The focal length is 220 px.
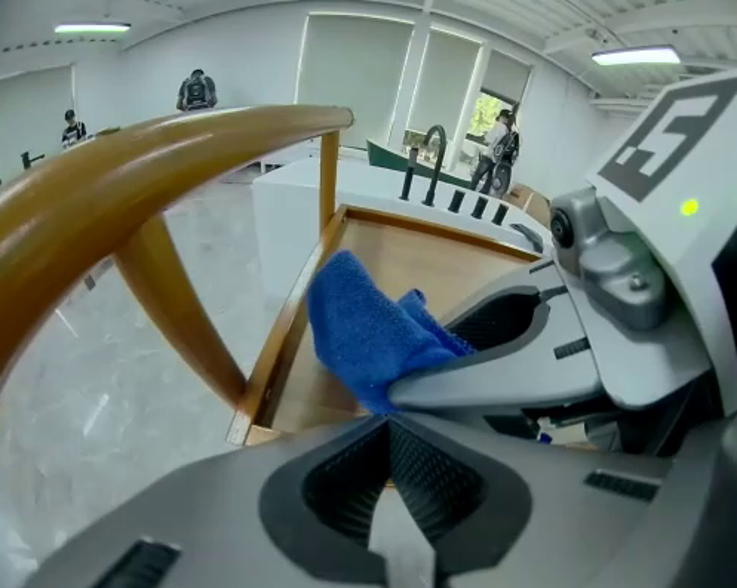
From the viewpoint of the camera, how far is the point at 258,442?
0.316 feet

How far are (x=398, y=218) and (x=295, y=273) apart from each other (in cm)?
78.3

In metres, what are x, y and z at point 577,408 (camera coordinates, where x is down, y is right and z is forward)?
(0.041, 0.076, 0.056)

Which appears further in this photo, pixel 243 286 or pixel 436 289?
pixel 243 286

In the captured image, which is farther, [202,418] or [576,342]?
[202,418]

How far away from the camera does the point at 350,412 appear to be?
12.8 centimetres

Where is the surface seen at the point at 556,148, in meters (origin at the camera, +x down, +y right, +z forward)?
(-2.426, 3.000, 2.590)

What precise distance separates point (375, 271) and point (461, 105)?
3.983 metres

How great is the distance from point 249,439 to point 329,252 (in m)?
0.181

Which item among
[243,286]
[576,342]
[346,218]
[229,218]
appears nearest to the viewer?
[576,342]

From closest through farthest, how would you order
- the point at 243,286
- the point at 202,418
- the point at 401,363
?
the point at 401,363 < the point at 202,418 < the point at 243,286

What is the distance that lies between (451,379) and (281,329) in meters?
0.113

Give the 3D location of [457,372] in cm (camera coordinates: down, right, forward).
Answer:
(3.4, 3.8, 8.8)

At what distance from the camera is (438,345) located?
0.365ft

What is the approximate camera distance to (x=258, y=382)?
0.119 m

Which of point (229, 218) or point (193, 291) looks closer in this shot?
point (193, 291)

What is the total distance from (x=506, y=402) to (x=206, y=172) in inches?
5.16

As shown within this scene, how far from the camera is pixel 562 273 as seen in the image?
0.267ft

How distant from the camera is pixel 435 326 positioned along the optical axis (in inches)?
4.69

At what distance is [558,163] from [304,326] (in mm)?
4651

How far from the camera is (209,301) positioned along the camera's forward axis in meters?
1.045

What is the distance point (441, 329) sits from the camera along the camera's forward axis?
11.8cm

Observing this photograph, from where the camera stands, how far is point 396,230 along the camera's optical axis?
30.3 centimetres
